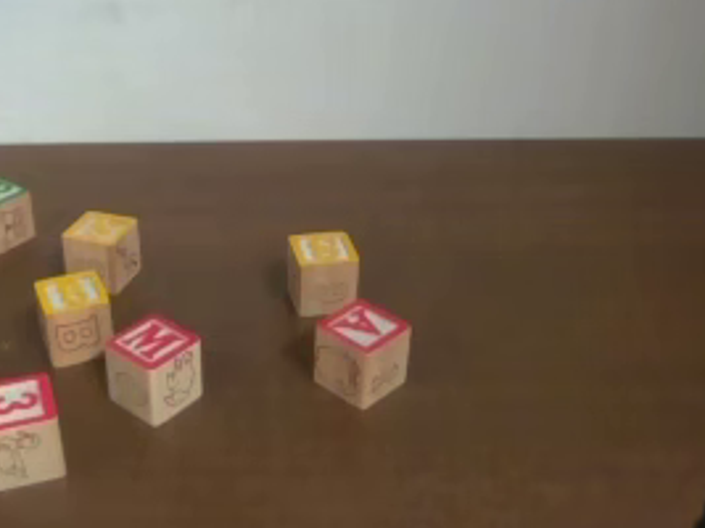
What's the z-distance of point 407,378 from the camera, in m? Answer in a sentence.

Point 407,378 sits 0.40 metres from the camera.

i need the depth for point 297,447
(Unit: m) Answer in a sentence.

The distance from the camera to point 297,447 comes out to 0.35 metres.

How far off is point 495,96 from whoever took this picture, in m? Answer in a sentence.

In this image, the depth of point 495,96 is roughly 0.63 metres.

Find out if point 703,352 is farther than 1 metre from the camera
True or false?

false

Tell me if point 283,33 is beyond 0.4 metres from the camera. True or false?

true

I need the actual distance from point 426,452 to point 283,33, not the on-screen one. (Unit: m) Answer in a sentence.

The real-world distance between point 426,452 and point 283,33 is approximately 0.34 metres.

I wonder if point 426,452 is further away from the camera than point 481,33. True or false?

false

